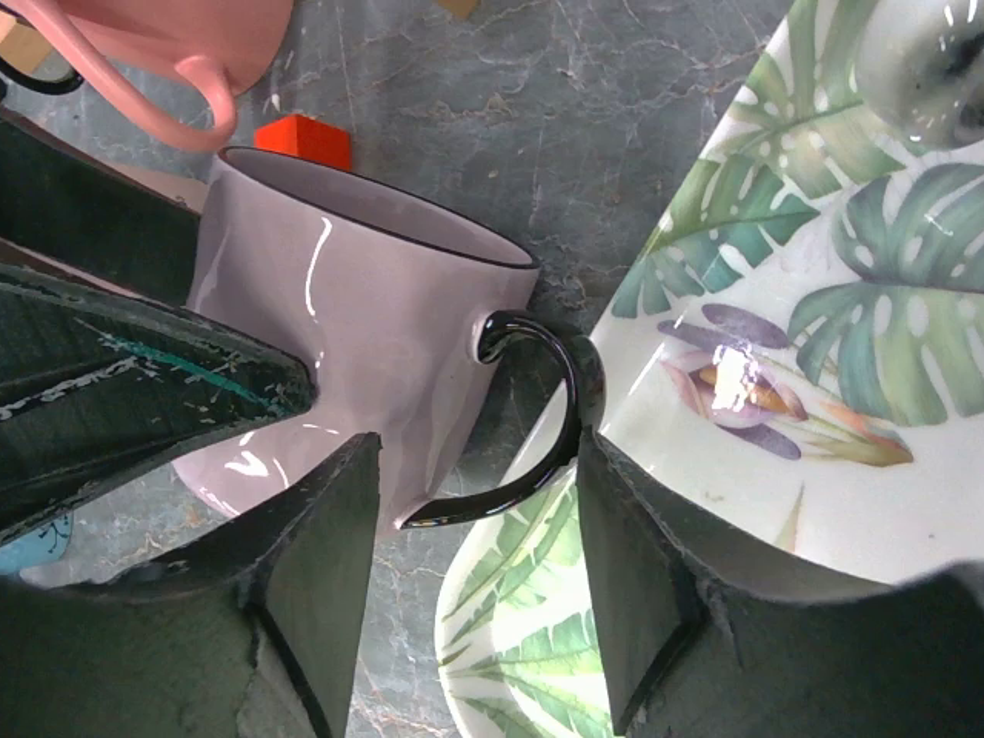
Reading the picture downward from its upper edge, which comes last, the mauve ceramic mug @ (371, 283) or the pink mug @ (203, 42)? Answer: the mauve ceramic mug
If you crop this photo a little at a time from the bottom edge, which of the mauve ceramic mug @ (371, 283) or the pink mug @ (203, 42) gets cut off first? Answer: the mauve ceramic mug
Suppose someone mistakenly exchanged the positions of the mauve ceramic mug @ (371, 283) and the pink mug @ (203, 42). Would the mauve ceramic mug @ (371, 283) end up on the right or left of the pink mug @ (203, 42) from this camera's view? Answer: left
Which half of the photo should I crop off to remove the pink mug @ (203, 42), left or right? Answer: left
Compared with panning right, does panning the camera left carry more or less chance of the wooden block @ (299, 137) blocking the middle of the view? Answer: more
